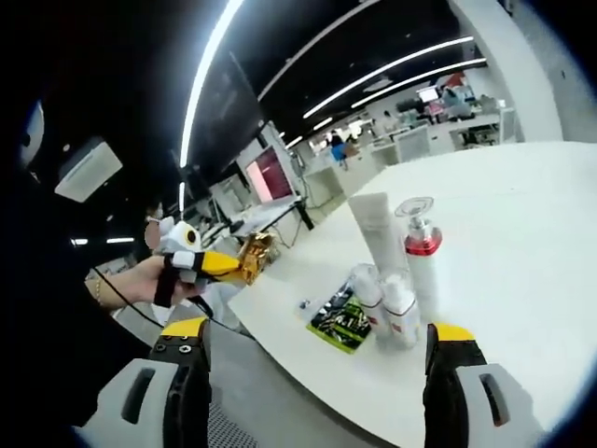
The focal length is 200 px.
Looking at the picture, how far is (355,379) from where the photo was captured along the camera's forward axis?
197mm

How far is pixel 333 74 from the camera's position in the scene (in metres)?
3.23

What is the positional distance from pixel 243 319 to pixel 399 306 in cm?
40.1

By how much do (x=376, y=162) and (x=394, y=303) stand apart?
270.6cm

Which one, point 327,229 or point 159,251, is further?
point 327,229

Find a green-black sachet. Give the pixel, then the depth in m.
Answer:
[340,320], 0.301 m

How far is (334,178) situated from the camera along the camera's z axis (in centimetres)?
367.9

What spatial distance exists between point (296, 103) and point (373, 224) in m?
5.09

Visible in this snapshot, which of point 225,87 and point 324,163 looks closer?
point 225,87

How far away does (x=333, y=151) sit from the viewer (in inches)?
121.66

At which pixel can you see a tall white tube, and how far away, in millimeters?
[373,229], 216 millimeters

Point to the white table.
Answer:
(522, 233)

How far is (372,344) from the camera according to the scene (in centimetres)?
23.5

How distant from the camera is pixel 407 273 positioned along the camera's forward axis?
17.7 cm

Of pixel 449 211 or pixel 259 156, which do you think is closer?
pixel 449 211

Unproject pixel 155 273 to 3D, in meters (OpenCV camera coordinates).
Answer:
(-0.244, 0.063, 0.235)

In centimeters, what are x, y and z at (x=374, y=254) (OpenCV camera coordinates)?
(7.9, 2.6, 23.4)

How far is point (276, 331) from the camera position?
353 millimetres

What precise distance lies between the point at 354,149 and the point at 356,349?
10.365 feet

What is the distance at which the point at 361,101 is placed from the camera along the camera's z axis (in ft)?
14.17

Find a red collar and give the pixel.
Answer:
[423,245]
